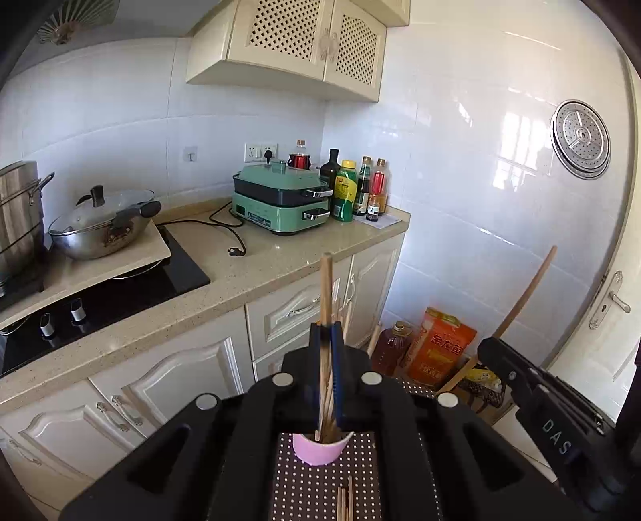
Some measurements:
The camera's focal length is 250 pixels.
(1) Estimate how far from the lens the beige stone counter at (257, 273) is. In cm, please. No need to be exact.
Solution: 60 centimeters
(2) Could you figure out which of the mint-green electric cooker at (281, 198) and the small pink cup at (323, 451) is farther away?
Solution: The mint-green electric cooker
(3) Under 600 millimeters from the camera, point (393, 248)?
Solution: No
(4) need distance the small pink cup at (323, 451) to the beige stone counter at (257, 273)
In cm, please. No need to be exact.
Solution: 44 centimeters
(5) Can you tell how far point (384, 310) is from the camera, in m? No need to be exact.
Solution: 1.33 meters
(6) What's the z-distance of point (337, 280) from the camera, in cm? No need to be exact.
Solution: 83 centimeters
